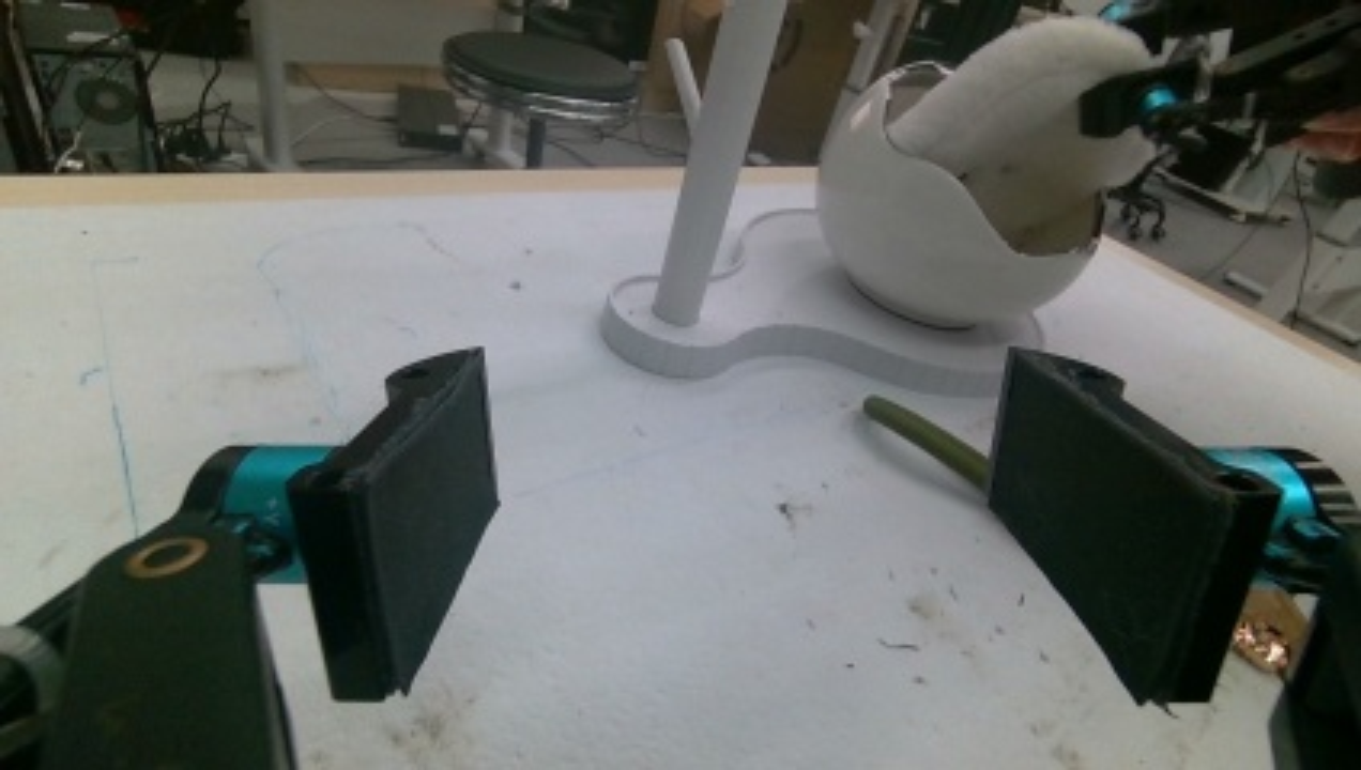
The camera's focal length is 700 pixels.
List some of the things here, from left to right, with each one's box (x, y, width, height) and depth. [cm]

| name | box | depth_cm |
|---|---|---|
| black computer tower | [16, 0, 144, 173] | 119.3 |
| black round stool | [443, 32, 196, 135] | 101.5 |
| white stand | [600, 0, 443, 395] | 33.2 |
| green stem | [863, 395, 126, 96] | 26.0 |

